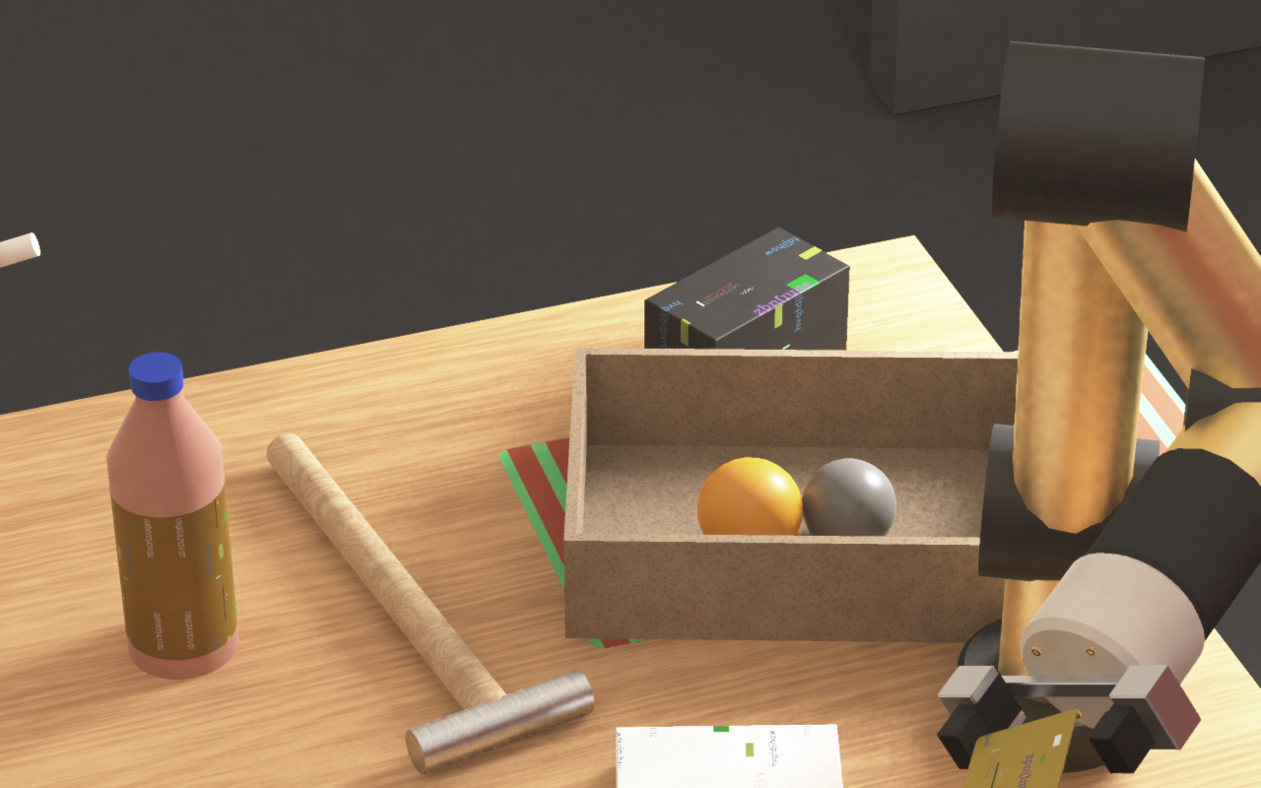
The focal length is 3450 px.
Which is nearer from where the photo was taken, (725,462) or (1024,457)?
(1024,457)

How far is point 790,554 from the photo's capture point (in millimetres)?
2045

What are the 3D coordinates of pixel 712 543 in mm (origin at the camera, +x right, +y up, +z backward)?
(49, -88, -2041)

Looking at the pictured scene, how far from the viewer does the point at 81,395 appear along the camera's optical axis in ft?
12.25

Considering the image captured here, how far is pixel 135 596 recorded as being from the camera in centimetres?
202.8

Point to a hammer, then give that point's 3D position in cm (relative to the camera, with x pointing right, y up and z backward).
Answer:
(429, 631), at (-12.0, -14.2, -205.4)

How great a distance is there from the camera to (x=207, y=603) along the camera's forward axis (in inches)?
79.97

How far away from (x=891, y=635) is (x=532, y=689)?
0.747 ft

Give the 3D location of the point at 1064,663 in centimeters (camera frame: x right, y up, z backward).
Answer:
(20.3, -12.6, -161.1)

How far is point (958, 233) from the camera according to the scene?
13.095 feet

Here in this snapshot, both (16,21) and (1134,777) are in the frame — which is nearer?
(1134,777)

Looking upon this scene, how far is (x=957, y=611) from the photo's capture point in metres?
2.07

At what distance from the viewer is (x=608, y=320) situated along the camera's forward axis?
236.3 cm

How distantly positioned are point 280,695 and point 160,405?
0.20 metres

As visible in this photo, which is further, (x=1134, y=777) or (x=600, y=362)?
(x=600, y=362)

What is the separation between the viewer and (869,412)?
2221 millimetres

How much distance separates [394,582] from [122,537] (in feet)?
0.58

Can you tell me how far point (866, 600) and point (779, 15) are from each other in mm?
2424
